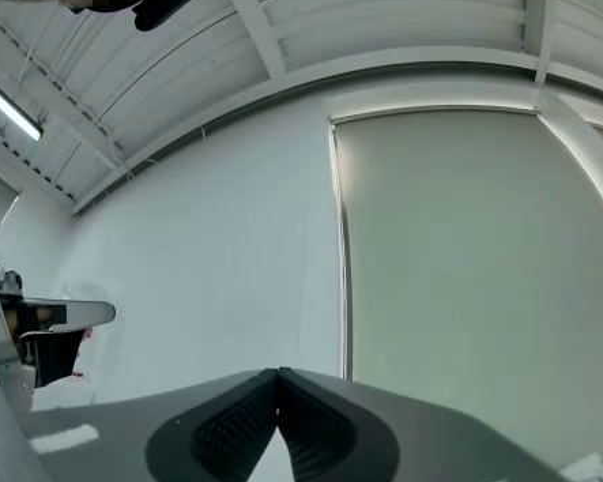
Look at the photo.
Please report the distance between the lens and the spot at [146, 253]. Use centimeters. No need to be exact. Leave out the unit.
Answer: 92
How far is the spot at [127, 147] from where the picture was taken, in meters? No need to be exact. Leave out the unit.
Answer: 1.72
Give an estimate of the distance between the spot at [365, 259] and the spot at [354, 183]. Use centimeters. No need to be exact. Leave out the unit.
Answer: 42
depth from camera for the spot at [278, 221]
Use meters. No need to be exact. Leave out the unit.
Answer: 0.75
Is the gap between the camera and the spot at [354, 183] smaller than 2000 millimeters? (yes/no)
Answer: yes
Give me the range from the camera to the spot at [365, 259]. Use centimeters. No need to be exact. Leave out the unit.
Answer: 76
